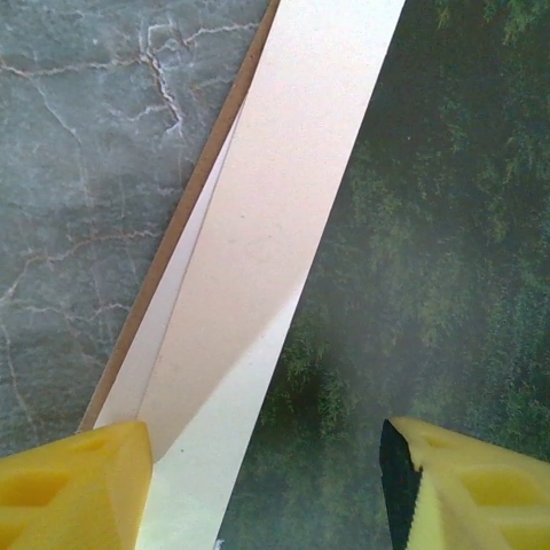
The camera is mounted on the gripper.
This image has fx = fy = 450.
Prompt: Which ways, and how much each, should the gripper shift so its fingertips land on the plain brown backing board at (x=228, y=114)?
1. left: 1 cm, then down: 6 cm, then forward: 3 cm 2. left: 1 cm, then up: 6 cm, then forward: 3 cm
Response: 2. left: 1 cm, then up: 6 cm, then forward: 3 cm

